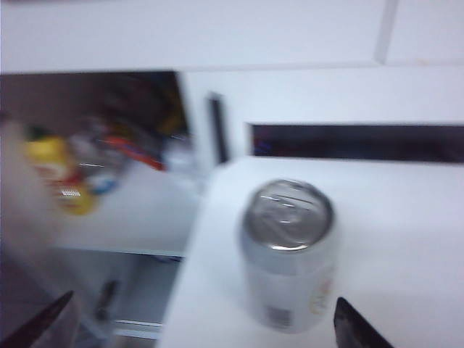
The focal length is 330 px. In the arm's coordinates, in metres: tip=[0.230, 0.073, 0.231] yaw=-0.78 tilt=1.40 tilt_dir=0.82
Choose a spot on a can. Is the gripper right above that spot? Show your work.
Can: at (287, 235)
Spot straight below the gripper: below the picture
Gap right in the picture ≈ 0.027 m
Gap up in the picture ≈ 0.068 m
Picture right, in the arm's axes = (cos(yaw), sin(yaw)) = (cos(-0.78), sin(-0.78)) = (0.711, -0.703)
Picture up, in the arm's axes = (-sin(yaw), cos(yaw)) = (0.703, 0.711)
Move = gap right × picture right + gap up × picture up = 0.027 × (0.711, -0.703) + 0.068 × (0.703, 0.711) = (0.067, 0.029) m
Goal = tip + move = (0.230, 0.073) + (0.067, 0.029) = (0.297, 0.102) m
Distance to move = √(0.067² + 0.029²) = 0.073 m
Lined up (within 0.02 m)? 0.073 ≥ 0.02, so no
